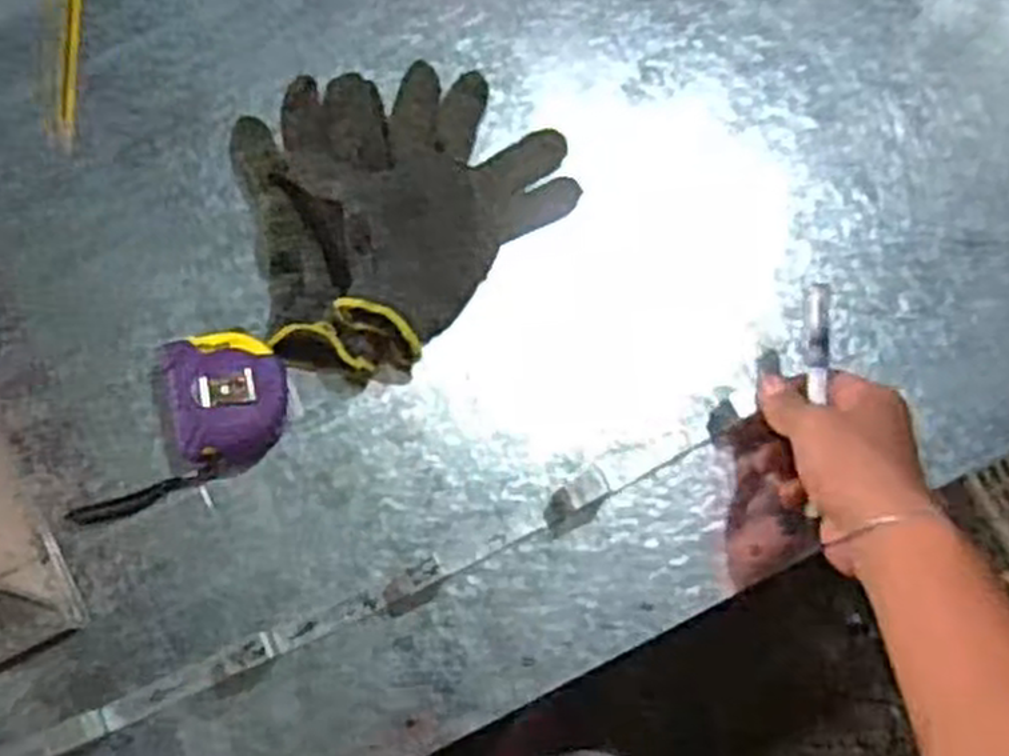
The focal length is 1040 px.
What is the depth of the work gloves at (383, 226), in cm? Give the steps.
Edge pixels: (241, 195), (582, 195)
Real span ≈ 20.6 cm
Apparent span = 582 - 241 = 341 px
Depth = focal length · real span / apparent span = 1040 · 20.6 / 341 = 62.8 cm
